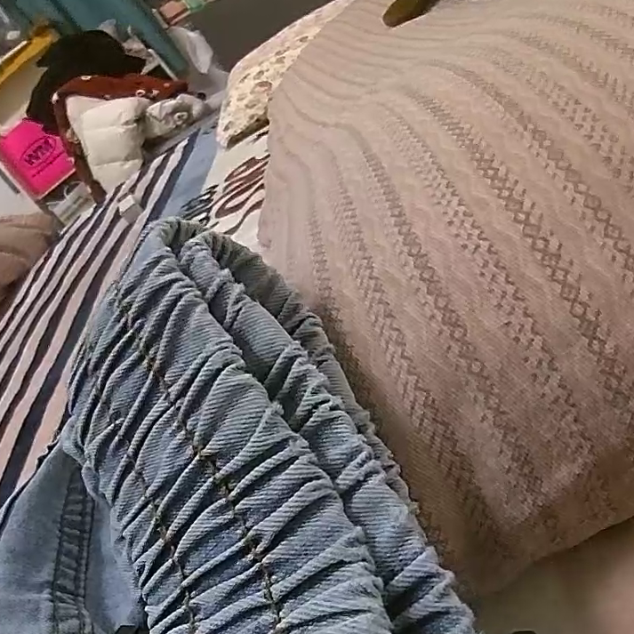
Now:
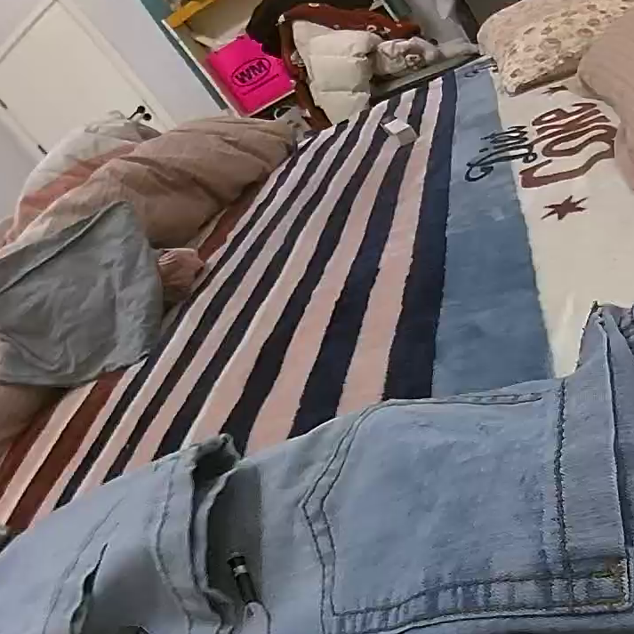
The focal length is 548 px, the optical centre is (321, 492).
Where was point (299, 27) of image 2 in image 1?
[72, 103]
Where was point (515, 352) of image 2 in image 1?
hidden
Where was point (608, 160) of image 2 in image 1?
[256, 211]
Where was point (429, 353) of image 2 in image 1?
hidden
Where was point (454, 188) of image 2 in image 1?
hidden
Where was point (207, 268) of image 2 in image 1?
out of view
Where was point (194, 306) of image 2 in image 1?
out of view
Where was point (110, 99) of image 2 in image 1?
out of view
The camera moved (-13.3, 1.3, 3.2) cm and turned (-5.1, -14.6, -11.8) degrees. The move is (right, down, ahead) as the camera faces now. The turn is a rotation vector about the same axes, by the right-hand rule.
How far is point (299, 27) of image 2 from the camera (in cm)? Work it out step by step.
Same point in image 1: (72, 103)
Lens distortion: too large to triangulate
Depth ~ 142.1 cm
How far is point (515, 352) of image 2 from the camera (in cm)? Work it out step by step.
Same point in image 1: hidden, so can't triangulate
Depth ~ 27.4 cm
